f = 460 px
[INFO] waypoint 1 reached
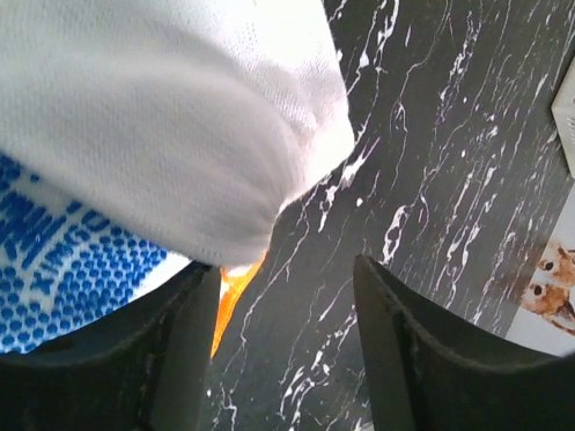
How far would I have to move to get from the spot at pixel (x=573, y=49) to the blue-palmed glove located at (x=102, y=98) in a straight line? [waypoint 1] 52.4 cm.
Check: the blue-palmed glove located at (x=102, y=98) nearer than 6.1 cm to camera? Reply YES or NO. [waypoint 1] NO.
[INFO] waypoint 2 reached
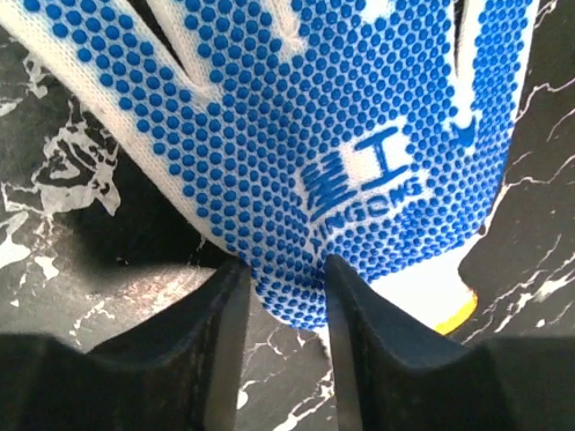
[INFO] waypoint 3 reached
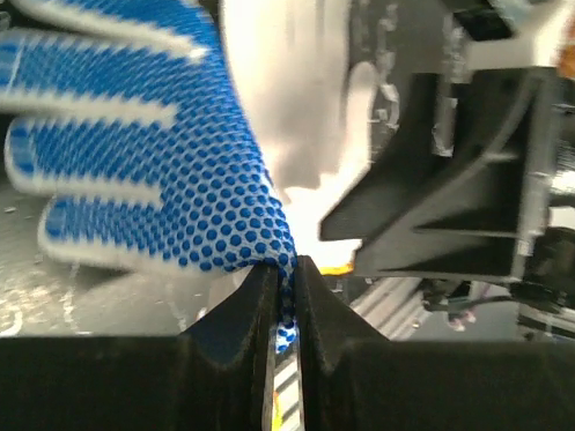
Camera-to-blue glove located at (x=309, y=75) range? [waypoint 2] 12.2 cm.
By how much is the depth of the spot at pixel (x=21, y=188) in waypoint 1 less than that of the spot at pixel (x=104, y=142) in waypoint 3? 2.7 cm.
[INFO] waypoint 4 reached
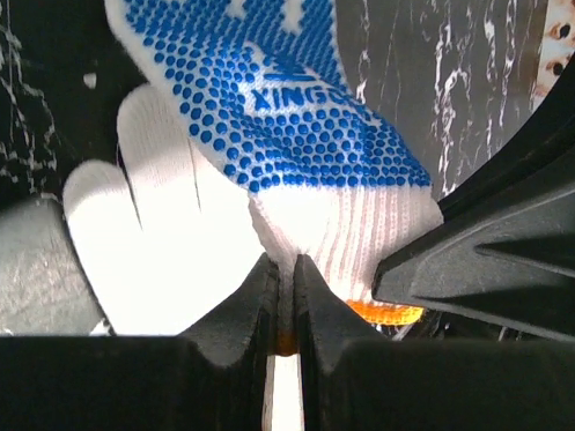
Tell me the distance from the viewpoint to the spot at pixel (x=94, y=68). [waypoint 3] 15.7 cm.
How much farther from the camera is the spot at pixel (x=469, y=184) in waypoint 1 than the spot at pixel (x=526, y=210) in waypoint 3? 17.9 cm.
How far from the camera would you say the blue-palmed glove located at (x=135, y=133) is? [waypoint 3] 14.8 cm.
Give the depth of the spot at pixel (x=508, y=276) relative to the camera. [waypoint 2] 21.7 cm.
